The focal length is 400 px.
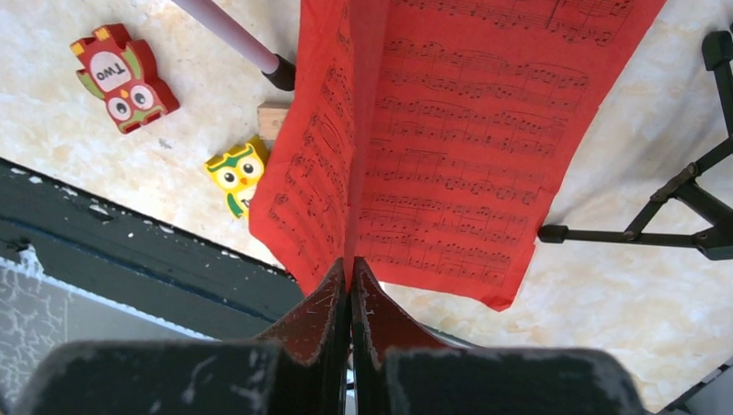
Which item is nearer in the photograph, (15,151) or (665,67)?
(665,67)

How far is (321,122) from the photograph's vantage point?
26.7 cm

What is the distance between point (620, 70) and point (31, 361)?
26.75 inches

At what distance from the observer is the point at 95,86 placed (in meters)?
0.291

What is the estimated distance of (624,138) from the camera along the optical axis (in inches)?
11.35

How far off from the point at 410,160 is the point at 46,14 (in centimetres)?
29.1

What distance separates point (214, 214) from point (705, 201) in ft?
1.212

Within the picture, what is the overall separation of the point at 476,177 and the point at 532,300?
140 mm

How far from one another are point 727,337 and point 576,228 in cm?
19.0

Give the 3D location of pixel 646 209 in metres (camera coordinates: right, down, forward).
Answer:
(0.197, 0.001, 0.281)

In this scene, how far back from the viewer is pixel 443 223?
327 millimetres

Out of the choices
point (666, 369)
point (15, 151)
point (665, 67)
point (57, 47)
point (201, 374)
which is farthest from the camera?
point (666, 369)

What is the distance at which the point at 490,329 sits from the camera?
0.386 meters

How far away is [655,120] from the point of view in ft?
0.918

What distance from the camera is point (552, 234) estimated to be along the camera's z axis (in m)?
0.315

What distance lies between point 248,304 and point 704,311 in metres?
0.420

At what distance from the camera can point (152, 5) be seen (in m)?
0.277

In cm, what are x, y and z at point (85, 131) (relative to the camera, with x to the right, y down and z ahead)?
(-23.8, -6.5, 32.9)

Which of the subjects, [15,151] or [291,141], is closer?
[291,141]

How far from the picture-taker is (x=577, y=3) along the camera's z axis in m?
0.245

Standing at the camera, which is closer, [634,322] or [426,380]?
[426,380]

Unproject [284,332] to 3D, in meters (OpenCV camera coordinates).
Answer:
(-0.016, 0.025, 0.078)

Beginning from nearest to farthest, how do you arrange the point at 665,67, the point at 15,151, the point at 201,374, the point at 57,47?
the point at 201,374 → the point at 665,67 → the point at 57,47 → the point at 15,151
